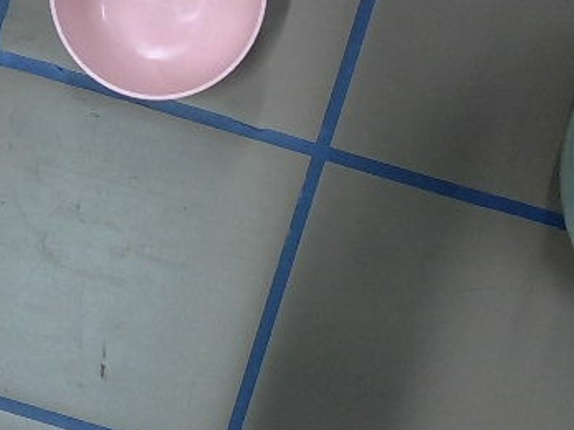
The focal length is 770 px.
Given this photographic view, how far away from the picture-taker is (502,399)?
1.822 ft

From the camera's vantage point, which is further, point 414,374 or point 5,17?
point 414,374

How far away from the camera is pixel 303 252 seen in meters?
0.54

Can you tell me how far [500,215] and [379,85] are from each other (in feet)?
0.40

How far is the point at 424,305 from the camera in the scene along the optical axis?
0.55m

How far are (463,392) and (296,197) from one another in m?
0.18

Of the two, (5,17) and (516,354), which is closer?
(5,17)

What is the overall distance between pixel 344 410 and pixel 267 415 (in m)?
0.06

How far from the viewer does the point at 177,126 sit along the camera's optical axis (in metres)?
0.52

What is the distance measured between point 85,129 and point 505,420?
1.174 ft

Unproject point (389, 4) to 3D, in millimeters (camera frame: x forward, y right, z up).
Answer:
(524, 69, 143)

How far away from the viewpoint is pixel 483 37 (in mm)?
530

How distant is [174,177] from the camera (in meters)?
0.53

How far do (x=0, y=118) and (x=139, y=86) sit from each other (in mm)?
111

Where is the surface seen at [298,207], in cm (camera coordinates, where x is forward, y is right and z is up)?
(53.4, 0.8, 0.5)

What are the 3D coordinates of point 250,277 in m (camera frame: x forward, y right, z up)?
(0.536, -0.026, -0.043)

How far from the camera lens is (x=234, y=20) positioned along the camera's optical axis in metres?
0.50

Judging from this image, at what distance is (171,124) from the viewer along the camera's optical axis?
20.58 inches

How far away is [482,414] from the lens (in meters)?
0.56
